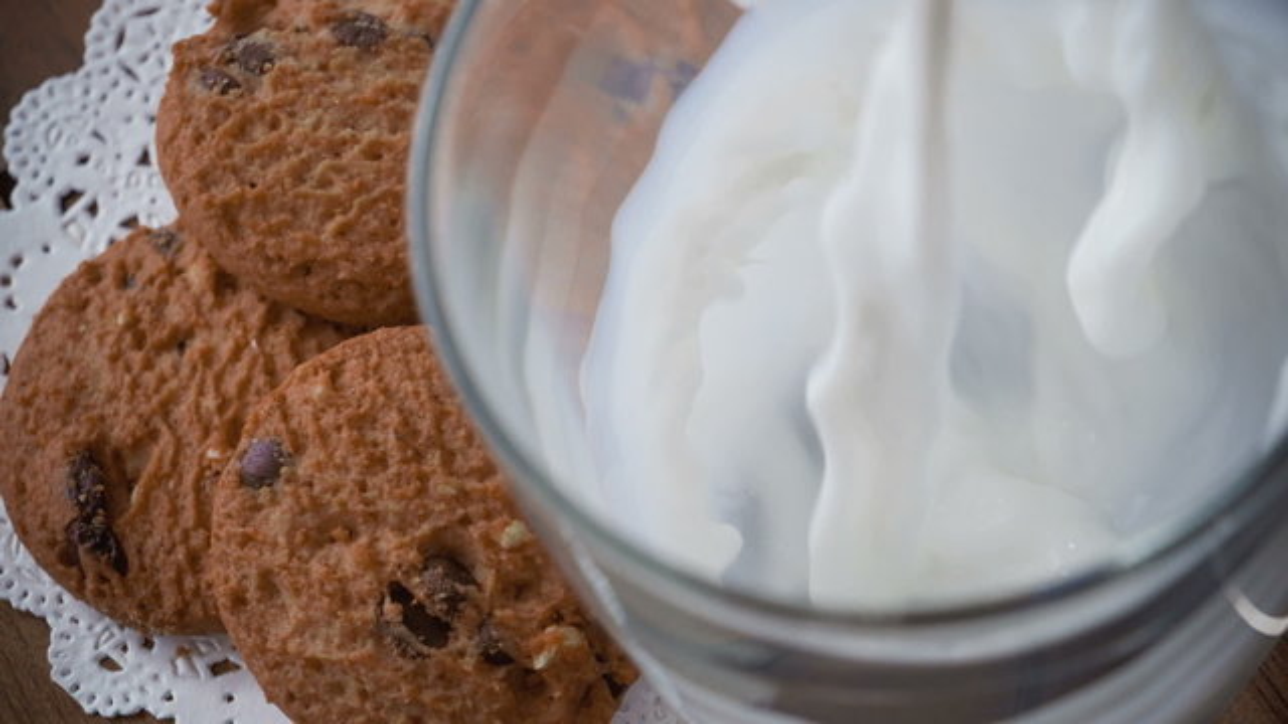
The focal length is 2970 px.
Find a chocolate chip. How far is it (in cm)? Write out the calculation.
Location: (91, 513)
Edges: (77, 453), (117, 572)
Apparent span = √((117 − 77)² + (572 − 453)²) = 126 px
True span ≈ 1.5 cm
Depth = focal length × true span ÷ apparent span = 2970 × 1.5 ÷ 126 = 35.4 cm
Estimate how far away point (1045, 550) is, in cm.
28.6
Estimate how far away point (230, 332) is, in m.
0.36
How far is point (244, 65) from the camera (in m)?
0.37
